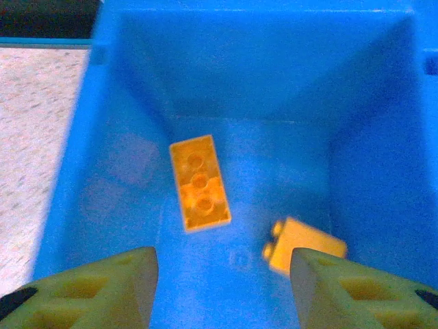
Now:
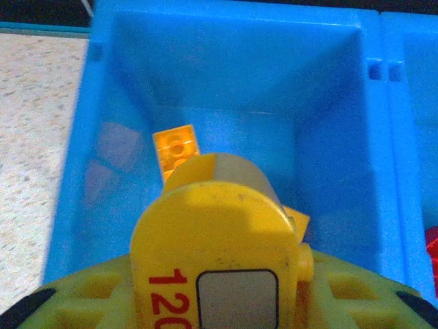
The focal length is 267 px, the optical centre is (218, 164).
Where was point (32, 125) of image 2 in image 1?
[54, 136]
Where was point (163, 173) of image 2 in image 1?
[180, 187]
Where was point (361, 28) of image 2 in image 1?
[412, 12]
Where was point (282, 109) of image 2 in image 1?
[314, 117]
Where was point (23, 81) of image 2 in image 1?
[49, 93]
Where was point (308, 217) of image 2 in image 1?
[343, 243]
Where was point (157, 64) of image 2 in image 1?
[173, 70]
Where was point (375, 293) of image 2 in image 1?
on the gripper
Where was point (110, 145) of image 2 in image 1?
[115, 157]
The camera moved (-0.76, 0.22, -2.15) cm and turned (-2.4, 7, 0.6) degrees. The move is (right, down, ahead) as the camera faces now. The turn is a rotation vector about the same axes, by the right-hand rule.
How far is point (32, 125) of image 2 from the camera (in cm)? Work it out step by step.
Match in image 1: (54, 136)
Lens distortion: small
Without the rotation = (54, 136) rotated by (2.4, -7, -0.6) degrees = (4, 124)
Shift in x = 4 - 32 = -28 px
Pixels from centre = 4 - 218 = -214 px
Depth = (focal length × move right - pixels from centre × move ahead) / shift = (267 × (-0.76) - (-214) × (-2.15)) / (-28) = (-202.92 - 460.1) / (-28) = -663.02 / (-28) = 23.7 cm
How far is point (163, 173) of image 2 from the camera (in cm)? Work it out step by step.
Match in image 1: (180, 187)
Lens distortion: small
Without the rotation = (180, 187) rotated by (2.4, -7, -0.6) degrees = (146, 177)
Shift in x = 146 - 163 = -17 px
Pixels from centre = 146 - 218 = -72 px
Depth = (focal length × move right - pixels from centre × move ahead) / shift = (267 × (-0.76) - (-72) × (-2.15)) / (-17) = (-202.92 - 154.8) / (-17) = -357.72 / (-17) = 21.0 cm
